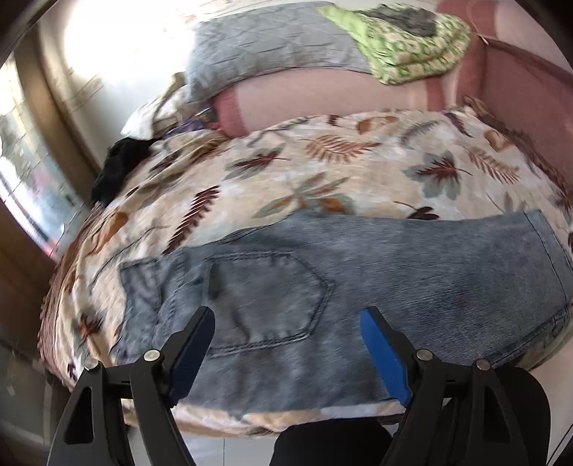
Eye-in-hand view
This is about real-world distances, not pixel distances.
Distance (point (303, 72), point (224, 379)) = 77 cm.
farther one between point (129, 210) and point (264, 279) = Point (129, 210).
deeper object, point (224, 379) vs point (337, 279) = Point (337, 279).
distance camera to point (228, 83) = 61 cm.
